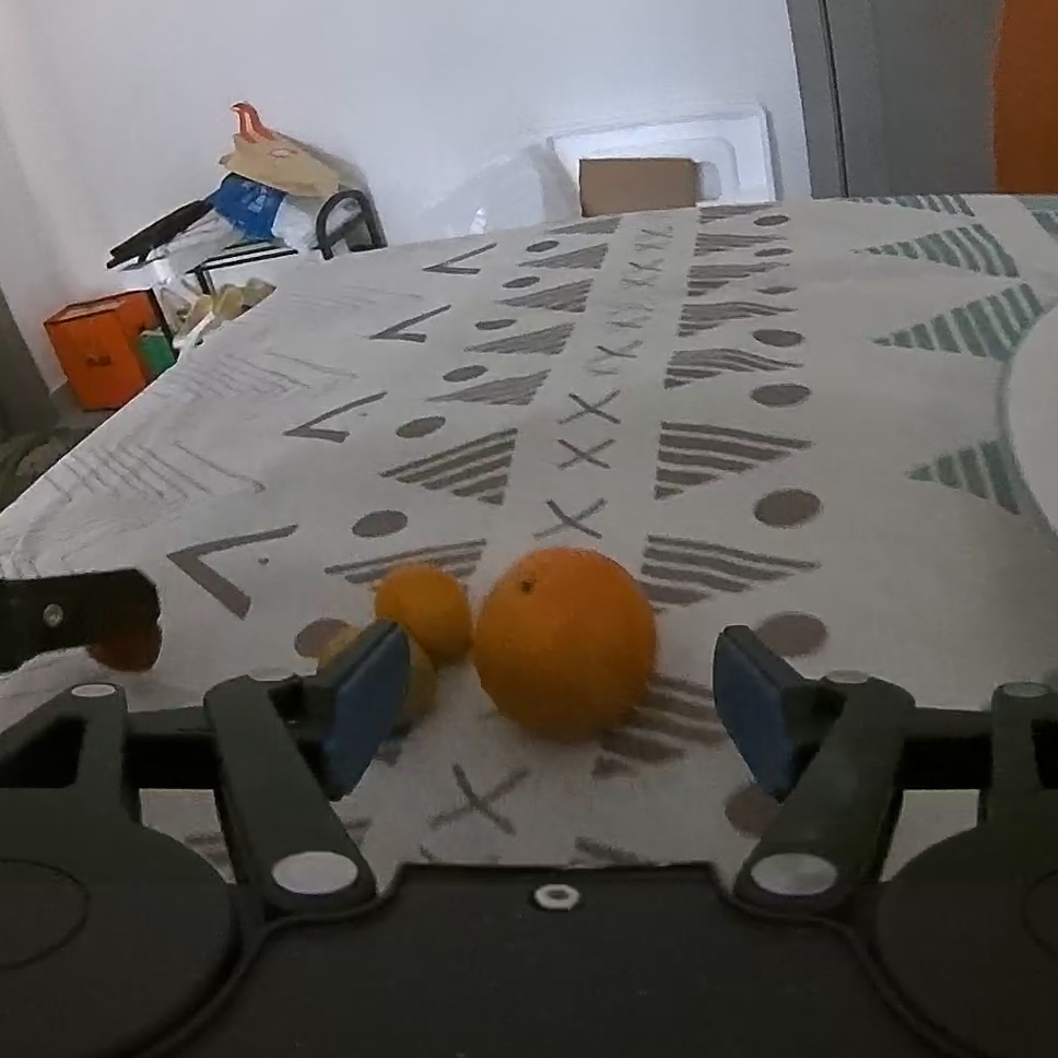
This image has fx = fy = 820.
For the large orange at pixel <566, 626>, is its width over 2 in?
(1) No
(2) Yes
(1)
Depth estimate for the large orange at pixel <566, 626>, please.
(1) 3.2 in
(2) 6.6 in
(2)
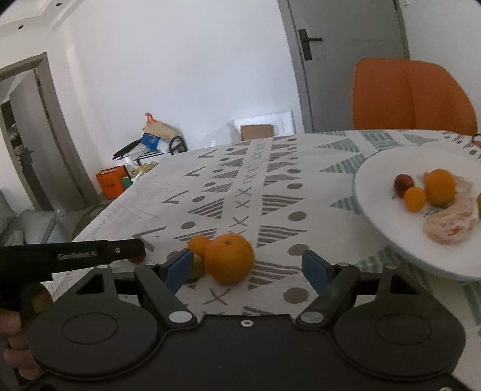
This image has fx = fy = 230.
Depth estimate for the small orange fruit at pixel <415, 196>, please.
(1) 6.9 in
(2) 14.5 in
(3) 30.2 in
(1)
